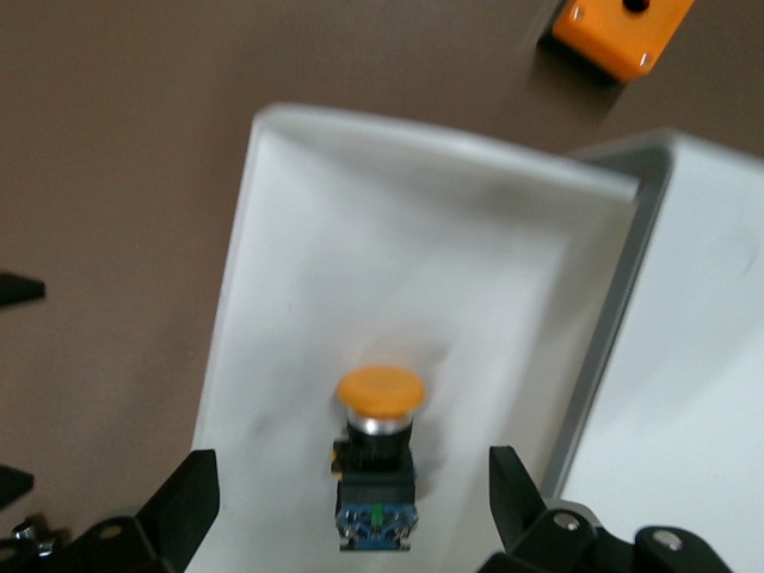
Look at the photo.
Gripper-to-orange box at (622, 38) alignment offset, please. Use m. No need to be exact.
right by 0.19, then up by 0.22
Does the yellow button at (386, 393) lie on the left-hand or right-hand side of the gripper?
right
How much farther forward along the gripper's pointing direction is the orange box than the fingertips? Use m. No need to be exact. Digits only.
0.20
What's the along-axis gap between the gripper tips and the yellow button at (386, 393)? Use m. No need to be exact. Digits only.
0.06
